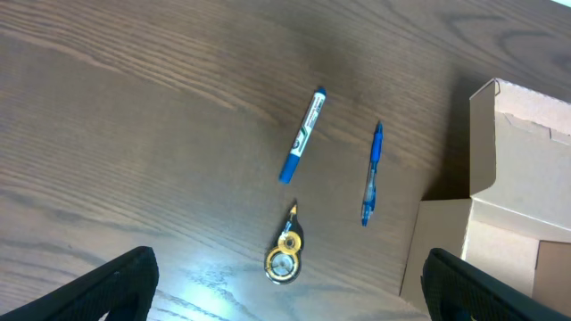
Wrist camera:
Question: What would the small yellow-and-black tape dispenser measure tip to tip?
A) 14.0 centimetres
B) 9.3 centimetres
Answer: B

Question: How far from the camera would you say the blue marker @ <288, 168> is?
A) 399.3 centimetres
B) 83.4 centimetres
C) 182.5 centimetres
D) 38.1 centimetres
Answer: D

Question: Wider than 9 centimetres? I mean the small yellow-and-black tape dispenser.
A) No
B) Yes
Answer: A

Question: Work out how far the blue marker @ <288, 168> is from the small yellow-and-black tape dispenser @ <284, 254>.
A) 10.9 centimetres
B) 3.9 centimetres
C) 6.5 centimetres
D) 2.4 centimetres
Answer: A

